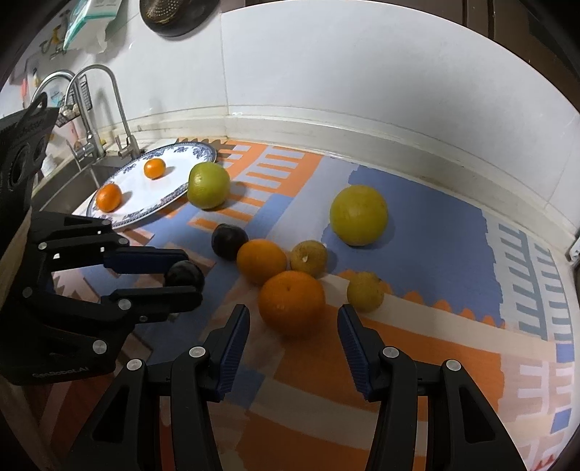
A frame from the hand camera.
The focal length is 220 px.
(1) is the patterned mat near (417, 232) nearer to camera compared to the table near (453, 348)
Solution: nope
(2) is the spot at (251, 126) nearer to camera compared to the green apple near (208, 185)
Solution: nope
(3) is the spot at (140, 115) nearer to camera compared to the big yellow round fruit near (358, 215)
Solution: nope
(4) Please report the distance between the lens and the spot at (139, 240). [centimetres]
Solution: 19.4 cm
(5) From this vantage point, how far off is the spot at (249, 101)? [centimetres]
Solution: 30.6 cm
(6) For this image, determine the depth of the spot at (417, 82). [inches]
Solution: 7.5 in
